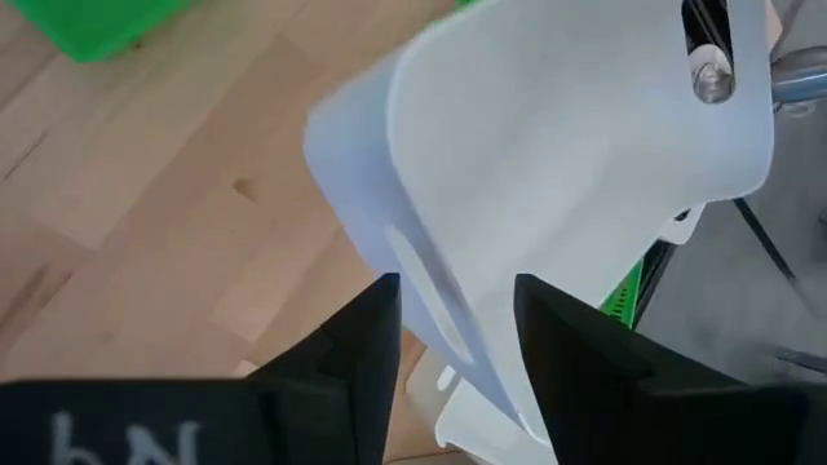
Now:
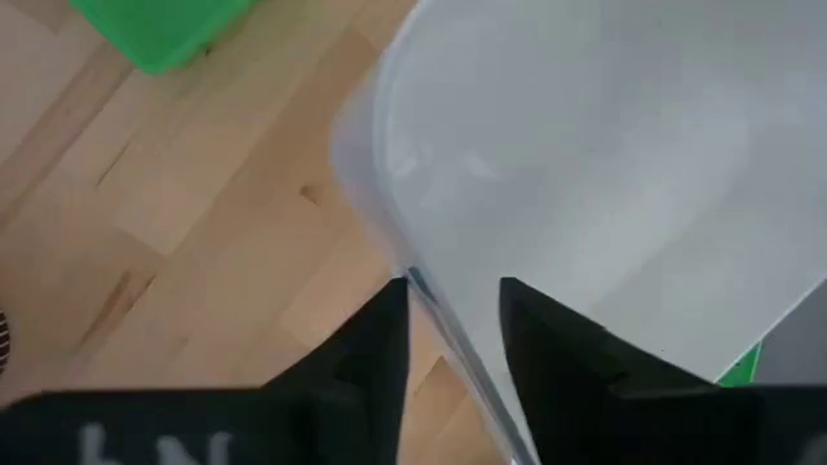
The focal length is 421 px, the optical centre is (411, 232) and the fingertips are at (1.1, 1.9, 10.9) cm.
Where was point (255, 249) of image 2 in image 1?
[187, 243]
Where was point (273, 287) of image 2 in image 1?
[206, 281]
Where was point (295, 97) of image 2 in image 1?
[228, 96]
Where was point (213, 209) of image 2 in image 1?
[143, 202]
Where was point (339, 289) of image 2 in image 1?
[272, 282]
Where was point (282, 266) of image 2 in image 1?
[215, 260]
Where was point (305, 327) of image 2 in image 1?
[239, 321]
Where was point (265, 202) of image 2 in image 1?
[198, 195]
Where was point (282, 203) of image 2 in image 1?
[216, 197]
